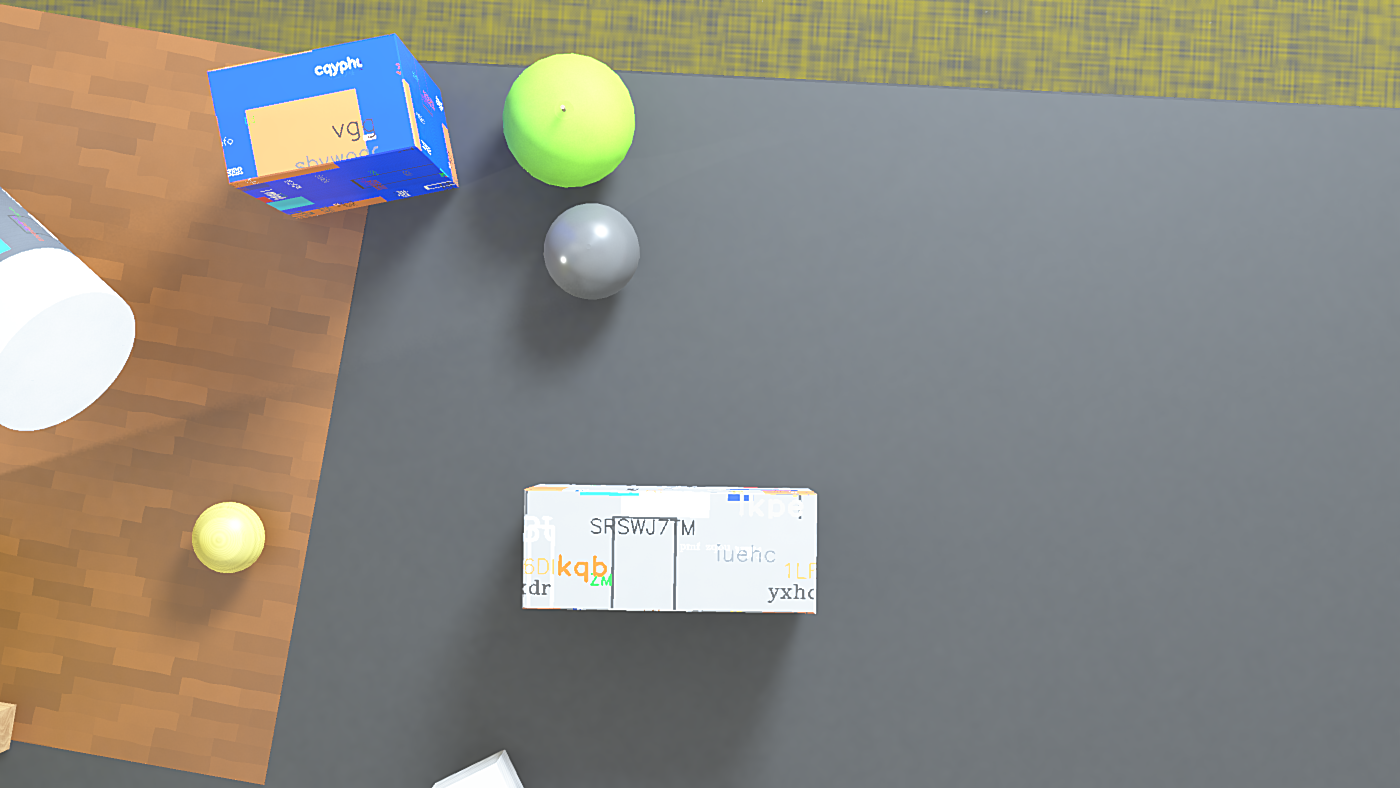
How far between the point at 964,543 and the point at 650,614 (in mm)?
198

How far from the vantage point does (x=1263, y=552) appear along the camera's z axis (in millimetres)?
1111

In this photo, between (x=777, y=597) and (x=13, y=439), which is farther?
(x=13, y=439)

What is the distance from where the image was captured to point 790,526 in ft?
3.335

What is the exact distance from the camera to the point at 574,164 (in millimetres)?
1057

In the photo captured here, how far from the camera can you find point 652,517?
3.337 feet

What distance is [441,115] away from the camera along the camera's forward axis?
1100mm

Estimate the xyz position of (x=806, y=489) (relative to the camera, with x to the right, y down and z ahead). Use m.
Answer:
(0.065, 0.058, 1.095)

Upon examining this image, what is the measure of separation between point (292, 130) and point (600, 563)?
11.43 inches

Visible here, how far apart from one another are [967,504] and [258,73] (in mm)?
490

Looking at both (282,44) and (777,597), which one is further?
(282,44)

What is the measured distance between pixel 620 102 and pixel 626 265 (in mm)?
96

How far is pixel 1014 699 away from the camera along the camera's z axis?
1.110 meters

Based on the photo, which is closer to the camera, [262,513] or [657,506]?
[657,506]

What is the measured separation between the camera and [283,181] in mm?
981

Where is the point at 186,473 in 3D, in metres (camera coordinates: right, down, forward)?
(-0.317, 0.049, 1.115)

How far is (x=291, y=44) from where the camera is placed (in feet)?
6.162

